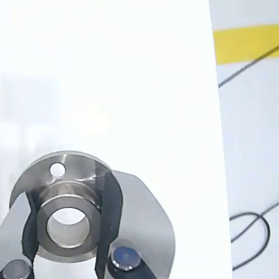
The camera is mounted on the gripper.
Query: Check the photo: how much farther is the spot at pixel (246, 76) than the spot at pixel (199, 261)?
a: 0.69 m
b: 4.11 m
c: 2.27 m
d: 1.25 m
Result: a
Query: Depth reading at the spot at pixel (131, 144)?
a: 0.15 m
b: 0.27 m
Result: b
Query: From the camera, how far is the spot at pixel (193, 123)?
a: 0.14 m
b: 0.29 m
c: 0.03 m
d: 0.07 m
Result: b
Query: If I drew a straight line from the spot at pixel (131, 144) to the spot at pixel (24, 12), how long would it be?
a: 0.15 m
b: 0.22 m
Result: a
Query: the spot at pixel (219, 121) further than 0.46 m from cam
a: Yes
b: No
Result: b
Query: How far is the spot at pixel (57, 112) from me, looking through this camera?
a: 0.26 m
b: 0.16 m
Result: a
